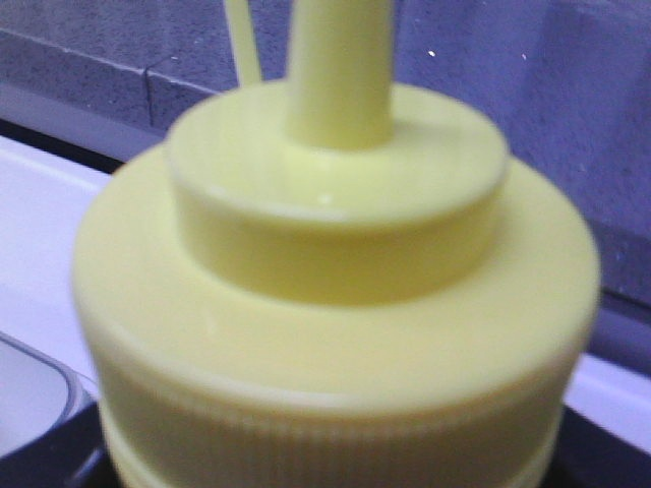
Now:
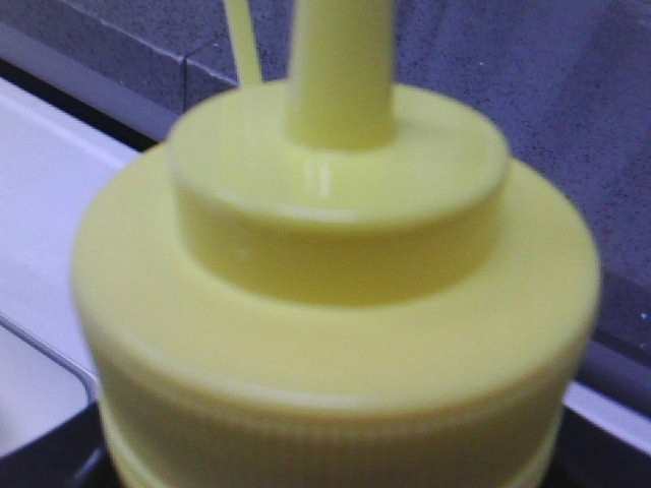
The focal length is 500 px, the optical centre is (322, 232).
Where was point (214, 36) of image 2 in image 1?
[172, 51]
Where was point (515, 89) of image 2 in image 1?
[467, 74]
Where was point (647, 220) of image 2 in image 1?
[606, 169]
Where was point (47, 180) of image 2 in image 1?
[23, 209]
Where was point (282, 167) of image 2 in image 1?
moved
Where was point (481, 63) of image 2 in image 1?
[432, 55]
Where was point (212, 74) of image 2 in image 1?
[173, 81]
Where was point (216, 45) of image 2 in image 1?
[175, 58]
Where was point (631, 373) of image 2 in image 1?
[619, 325]
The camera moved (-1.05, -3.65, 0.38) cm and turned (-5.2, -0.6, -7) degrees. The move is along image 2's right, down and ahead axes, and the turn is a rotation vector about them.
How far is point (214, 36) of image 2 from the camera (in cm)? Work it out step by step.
Match in image 1: (172, 51)
Lens distortion: small
With the camera's turn undone = (172, 51) rotated by (5.2, 0.6, 7) degrees = (199, -19)
Parallax in y = -19 - 36 = -55 px
Pixels from centre = -19 - 232 = -251 px
Depth = (focal length * move down - pixels from centre * move ahead) / parallax = (500 * (-3.65) - (-251) * 0.38) / (-55) = (-1825 - (-95.38)) / (-55) = -1729.62 / (-55) = 31.4 cm
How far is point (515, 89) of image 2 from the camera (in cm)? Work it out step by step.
Match in image 1: (467, 74)
Lens distortion: small
With the camera's turn undone = (467, 74) rotated by (5.2, 0.6, 7) degrees = (499, 42)
Parallax in y = 42 - 89 = -47 px
Pixels from centre = 42 - 232 = -190 px
Depth = (focal length * move down - pixels from centre * move ahead) / parallax = (500 * (-3.65) - (-190) * 0.38) / (-47) = (-1825 - (-72.2)) / (-47) = -1752.8 / (-47) = 37.3 cm
